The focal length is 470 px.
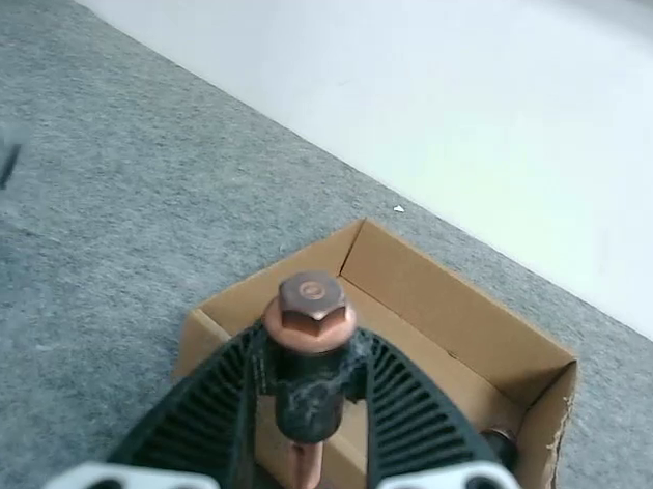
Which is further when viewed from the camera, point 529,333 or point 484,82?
point 484,82

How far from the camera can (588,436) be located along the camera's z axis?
0.287 meters

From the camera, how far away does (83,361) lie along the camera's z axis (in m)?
0.225

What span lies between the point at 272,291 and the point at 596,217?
0.985 feet

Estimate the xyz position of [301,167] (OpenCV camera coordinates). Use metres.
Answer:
(-0.025, -0.076, 0.460)

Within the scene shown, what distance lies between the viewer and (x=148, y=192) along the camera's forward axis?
1.148ft

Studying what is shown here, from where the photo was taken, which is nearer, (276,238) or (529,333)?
(529,333)

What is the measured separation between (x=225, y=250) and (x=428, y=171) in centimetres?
23.0

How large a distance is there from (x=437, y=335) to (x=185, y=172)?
238 mm

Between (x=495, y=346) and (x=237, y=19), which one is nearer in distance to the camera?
(x=495, y=346)

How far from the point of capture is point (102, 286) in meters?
0.265

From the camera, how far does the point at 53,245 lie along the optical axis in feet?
0.915

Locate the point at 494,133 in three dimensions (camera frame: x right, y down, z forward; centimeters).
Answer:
(15.0, -10.0, 41.4)

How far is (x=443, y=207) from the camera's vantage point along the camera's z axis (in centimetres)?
46.4

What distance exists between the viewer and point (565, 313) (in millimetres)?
395

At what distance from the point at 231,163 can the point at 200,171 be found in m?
0.035

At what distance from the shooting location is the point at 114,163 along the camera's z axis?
366 mm

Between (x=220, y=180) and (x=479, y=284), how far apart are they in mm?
234

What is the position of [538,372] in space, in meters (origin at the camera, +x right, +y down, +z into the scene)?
(0.125, 0.076, 0.275)

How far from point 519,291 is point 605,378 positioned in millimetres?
92

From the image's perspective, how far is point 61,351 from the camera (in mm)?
226

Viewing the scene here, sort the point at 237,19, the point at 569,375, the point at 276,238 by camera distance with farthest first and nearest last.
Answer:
the point at 237,19, the point at 276,238, the point at 569,375

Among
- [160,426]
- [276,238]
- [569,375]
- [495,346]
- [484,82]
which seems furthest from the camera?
[484,82]
